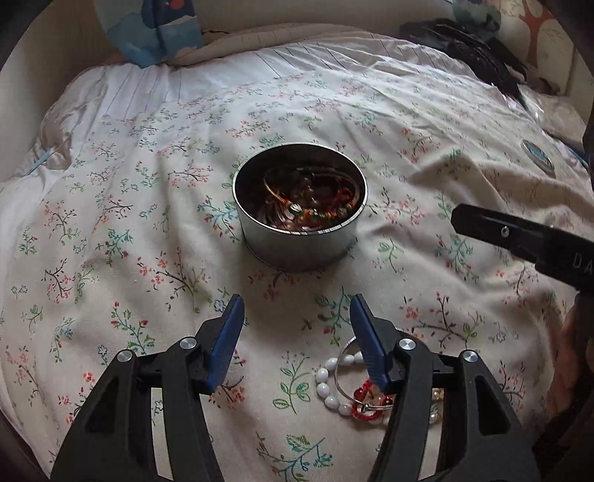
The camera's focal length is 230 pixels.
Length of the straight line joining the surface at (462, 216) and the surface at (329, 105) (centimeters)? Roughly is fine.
26 centimeters
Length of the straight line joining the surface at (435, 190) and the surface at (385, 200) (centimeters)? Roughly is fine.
6 centimeters
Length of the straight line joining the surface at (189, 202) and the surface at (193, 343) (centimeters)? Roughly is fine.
16 centimeters
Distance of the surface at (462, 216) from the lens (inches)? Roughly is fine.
4 inches
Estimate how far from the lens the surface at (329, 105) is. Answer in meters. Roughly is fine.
0.29 meters
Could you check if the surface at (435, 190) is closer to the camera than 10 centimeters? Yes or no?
No
